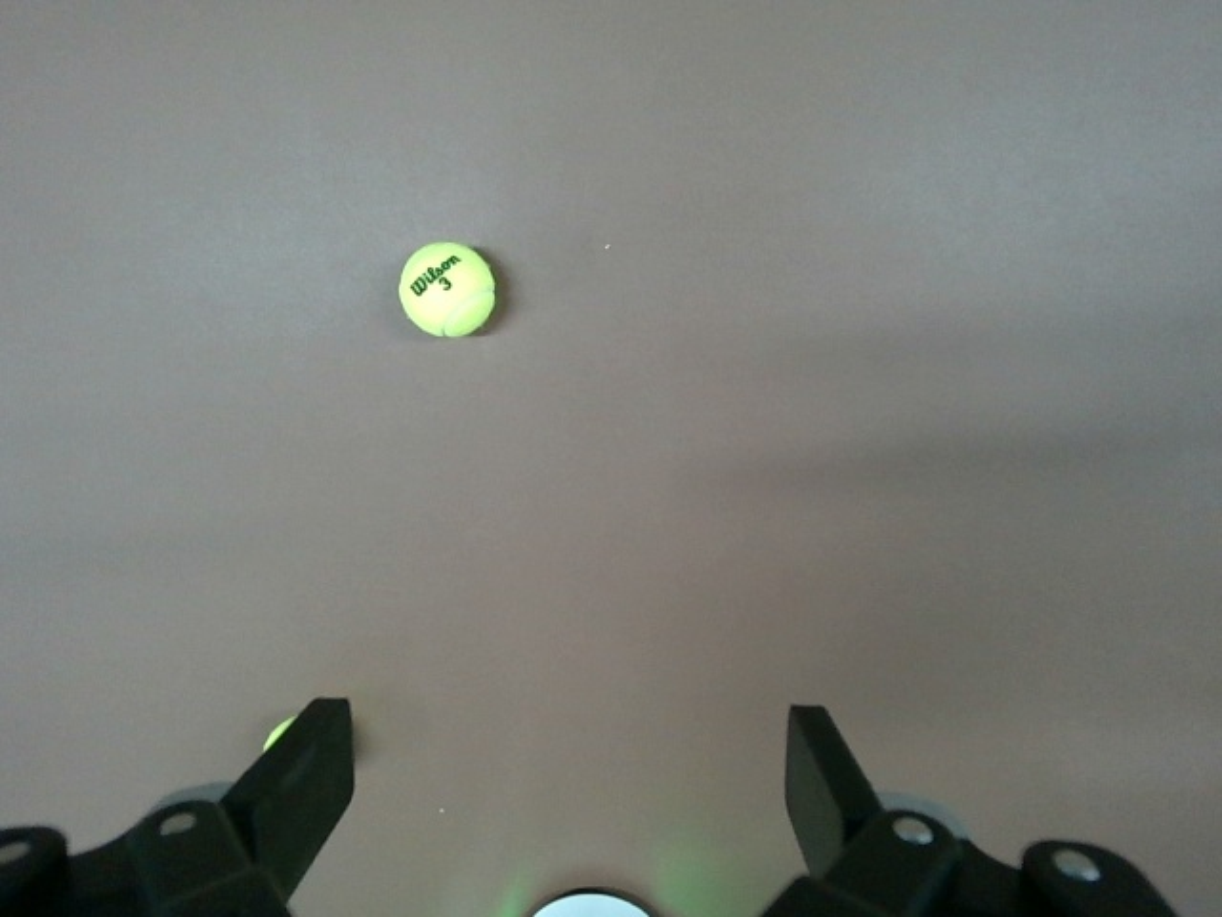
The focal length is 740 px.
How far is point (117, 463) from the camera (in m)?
0.61
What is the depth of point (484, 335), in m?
0.59
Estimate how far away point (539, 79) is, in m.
0.55
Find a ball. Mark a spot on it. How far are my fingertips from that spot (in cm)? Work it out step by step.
Where the fingertips would meet: at (570, 746), depth ≈ 16.4 cm
Ball: at (447, 287), depth ≈ 52.0 cm
Ahead = object depth - fingertip depth = 52.0 - 16.4 = 35.6 cm
Right of the fingertips ≈ -10.9 cm
Down from the fingertips ≈ -18.8 cm
Straight-line distance = sqrt(ahead^2 + right^2 + down^2) = sqrt(35.6^2 + (-10.9)^2 + (-18.8)^2) = 41.7 cm
